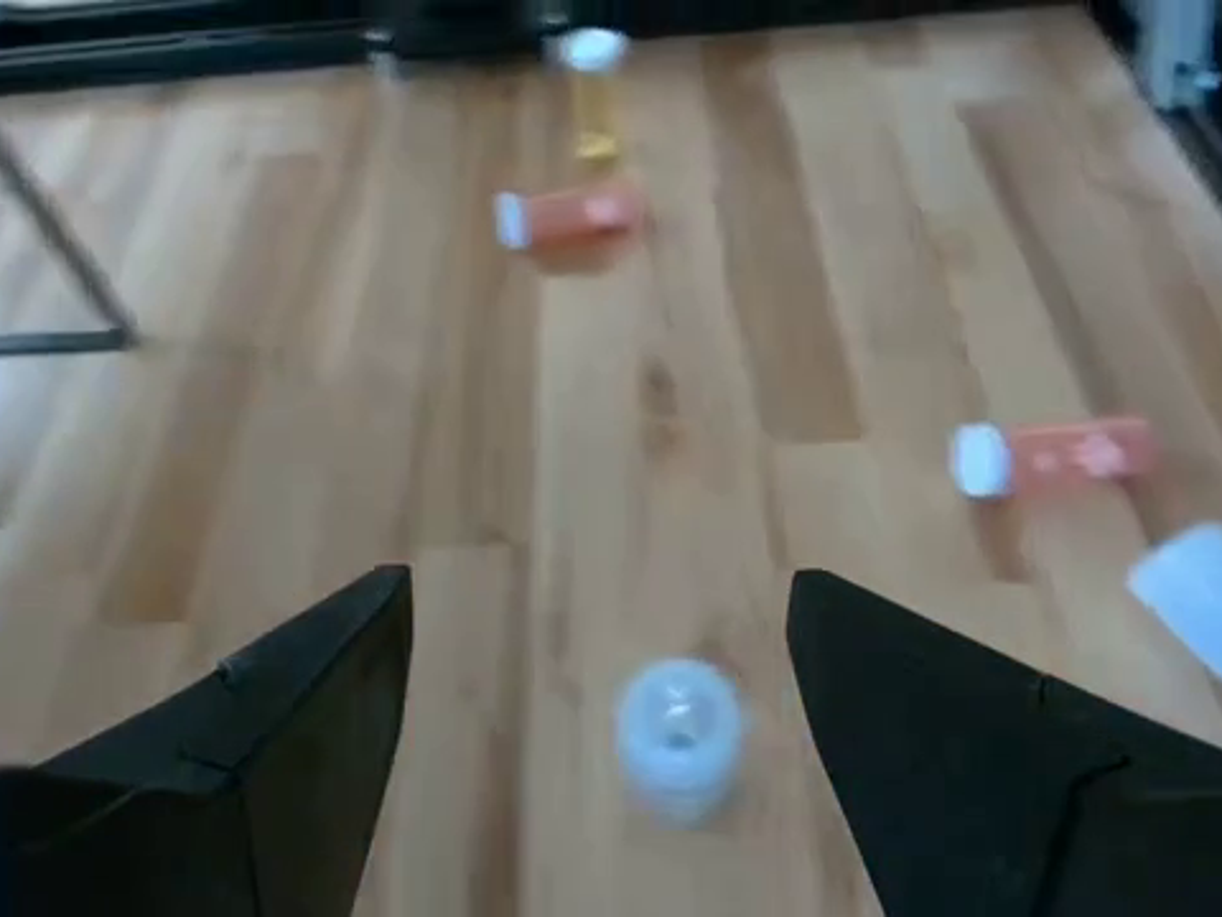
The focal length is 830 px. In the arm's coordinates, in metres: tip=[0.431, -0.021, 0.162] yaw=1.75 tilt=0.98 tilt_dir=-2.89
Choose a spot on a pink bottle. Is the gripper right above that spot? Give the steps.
Pink bottle: pixel (1009, 459)
Going straight down, the gripper lands at: (641, 866)
Offset right in the picture ≈ 0.142 m
Offset up in the picture ≈ 0.129 m
Picture right, in the arm's axes = (cos(yaw), sin(yaw)) = (cos(1.75), sin(1.75)) = (-0.178, 0.984)
Picture up, in the arm's axes = (-sin(yaw), cos(yaw)) = (-0.984, -0.178)
Move = offset right · picture right + offset up · picture up = 0.142 · (-0.178, 0.984) + 0.129 · (-0.984, -0.178) = (-0.152, 0.117) m
Target = tip + move = (0.431, -0.021) + (-0.152, 0.117) = (0.279, 0.096) m
Distance to move = √((-0.152)² + 0.117²) = 0.192 m
Lined up (within 0.02 m)? 0.192 ≥ 0.02, so no
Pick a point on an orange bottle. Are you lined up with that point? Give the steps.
Orange bottle: pixel (591, 212)
Going straight down, the gripper lands at: (641, 866)
Offset right in the picture ≈ -0.004 m
Offset up in the picture ≈ 0.296 m
Picture right, in the arm's axes = (cos(yaw), sin(yaw)) = (cos(1.75), sin(1.75)) = (-0.178, 0.984)
Picture up, in the arm's axes = (-sin(yaw), cos(yaw)) = (-0.984, -0.178)
Move = offset right · picture right + offset up · picture up = -0.004 · (-0.178, 0.984) + 0.296 · (-0.984, -0.178) = (-0.291, -0.057) m
Target = tip + move = (0.431, -0.021) + (-0.291, -0.057) = (0.140, -0.078) m
Distance to move = √((-0.291)² + (-0.057)²) = 0.297 m
Lined up (within 0.02 m)? 0.297 ≥ 0.02, so no
